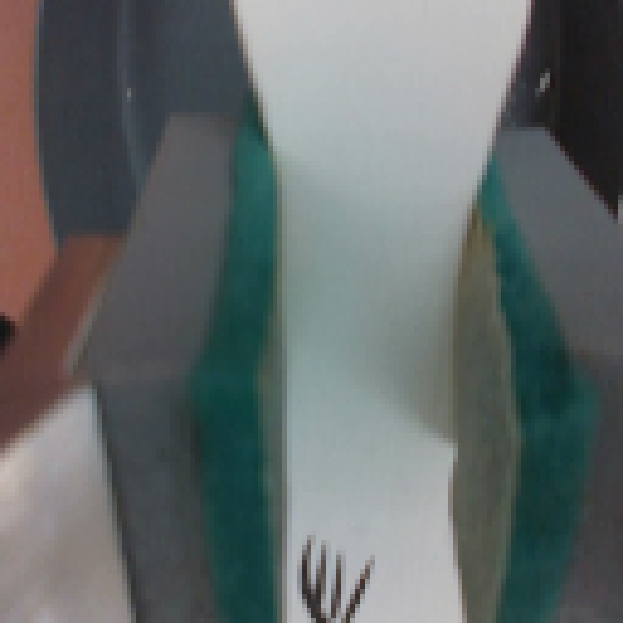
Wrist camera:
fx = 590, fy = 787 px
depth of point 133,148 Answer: approximately 0.176 m
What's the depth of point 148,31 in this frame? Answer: approximately 0.170 m
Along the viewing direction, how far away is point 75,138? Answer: approximately 0.169 m
